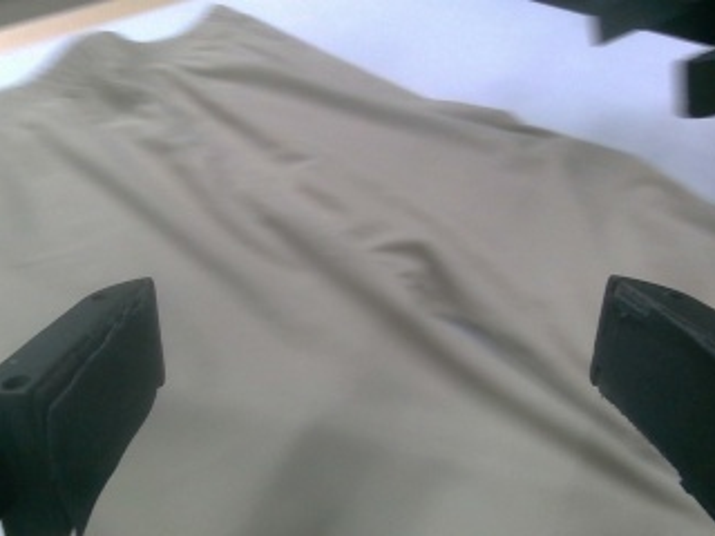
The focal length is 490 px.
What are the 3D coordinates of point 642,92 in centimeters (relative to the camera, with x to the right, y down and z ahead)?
(20.3, -12.6, 35.9)

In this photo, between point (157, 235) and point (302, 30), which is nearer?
point (157, 235)

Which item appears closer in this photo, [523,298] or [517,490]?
[517,490]

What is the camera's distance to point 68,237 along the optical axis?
0.701 ft

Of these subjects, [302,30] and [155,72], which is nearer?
[155,72]

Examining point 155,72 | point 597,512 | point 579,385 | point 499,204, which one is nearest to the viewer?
point 597,512

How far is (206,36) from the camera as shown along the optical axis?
0.383 meters

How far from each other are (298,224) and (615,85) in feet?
0.918

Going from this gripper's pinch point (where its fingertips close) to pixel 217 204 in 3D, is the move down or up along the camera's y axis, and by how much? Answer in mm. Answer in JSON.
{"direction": "up", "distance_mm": 38}

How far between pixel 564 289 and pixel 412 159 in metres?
0.112

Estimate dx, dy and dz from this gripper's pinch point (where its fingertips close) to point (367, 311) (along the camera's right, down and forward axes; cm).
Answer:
(0.2, 1.0, 8.8)

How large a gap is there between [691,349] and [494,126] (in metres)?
0.265

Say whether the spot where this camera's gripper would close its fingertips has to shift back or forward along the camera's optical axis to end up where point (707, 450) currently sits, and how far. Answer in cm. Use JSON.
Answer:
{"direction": "back", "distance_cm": 4.0}

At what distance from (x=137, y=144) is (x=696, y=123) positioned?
35.1cm

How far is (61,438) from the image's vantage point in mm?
61

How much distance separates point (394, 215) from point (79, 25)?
381mm

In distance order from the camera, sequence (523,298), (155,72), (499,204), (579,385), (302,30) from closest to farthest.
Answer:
(579,385) < (523,298) < (499,204) < (155,72) < (302,30)

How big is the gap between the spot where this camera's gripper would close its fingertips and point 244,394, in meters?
0.082

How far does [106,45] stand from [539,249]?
1.122 ft

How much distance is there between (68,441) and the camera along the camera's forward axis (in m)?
0.062

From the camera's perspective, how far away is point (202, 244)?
218 mm

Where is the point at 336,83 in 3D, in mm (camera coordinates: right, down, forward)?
(-15, -129, 339)

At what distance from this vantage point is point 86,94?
0.959ft

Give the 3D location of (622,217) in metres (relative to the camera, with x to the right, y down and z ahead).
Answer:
(0.133, -0.025, 0.252)

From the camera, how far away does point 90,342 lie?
0.228 feet

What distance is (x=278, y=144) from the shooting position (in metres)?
0.281

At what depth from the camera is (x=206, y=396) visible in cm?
17.0
